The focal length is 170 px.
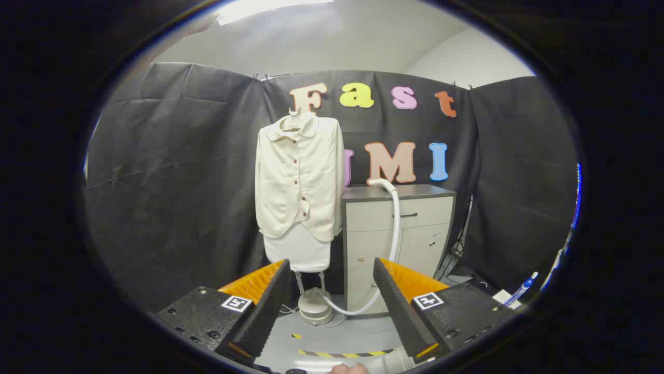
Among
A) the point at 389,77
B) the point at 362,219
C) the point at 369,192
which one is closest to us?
the point at 362,219

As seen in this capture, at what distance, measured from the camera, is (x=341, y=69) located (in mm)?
978

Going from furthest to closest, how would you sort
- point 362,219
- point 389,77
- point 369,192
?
point 389,77
point 369,192
point 362,219

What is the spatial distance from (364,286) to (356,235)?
1.291 ft

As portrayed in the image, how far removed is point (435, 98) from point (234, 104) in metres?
1.443

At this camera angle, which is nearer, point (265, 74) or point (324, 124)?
point (324, 124)

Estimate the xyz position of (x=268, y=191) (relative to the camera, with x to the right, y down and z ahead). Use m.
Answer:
(-0.322, -0.014, 0.767)

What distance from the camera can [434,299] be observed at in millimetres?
65

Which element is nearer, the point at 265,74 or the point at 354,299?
the point at 354,299

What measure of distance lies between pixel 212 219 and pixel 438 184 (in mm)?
1466

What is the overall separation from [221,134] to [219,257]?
0.781m

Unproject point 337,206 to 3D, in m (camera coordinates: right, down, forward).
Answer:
(0.007, 0.065, 0.762)

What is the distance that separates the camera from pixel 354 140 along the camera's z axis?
1.056 m

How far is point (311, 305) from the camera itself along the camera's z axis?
3.225ft

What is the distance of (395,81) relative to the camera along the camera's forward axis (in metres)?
0.953

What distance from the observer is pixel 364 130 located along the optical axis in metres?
1.041

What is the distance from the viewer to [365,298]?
824 mm

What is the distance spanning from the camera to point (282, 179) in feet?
2.466

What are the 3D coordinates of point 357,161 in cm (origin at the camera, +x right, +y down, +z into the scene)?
(13.9, -24.1, 109.1)

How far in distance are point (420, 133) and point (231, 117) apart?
4.098 ft

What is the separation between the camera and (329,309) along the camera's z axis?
38.13 inches

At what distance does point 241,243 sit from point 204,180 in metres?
0.461

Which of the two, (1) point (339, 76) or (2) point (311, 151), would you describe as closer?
(2) point (311, 151)
